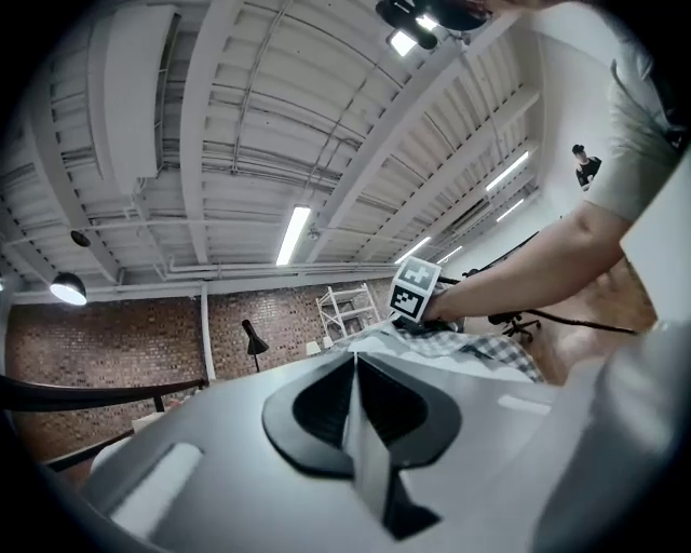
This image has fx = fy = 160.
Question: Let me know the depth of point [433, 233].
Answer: 13.8 feet

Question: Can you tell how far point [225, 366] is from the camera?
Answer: 6.4 feet

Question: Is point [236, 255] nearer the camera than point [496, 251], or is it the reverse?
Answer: Point [236, 255]

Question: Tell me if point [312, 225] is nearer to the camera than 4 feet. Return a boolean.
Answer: False

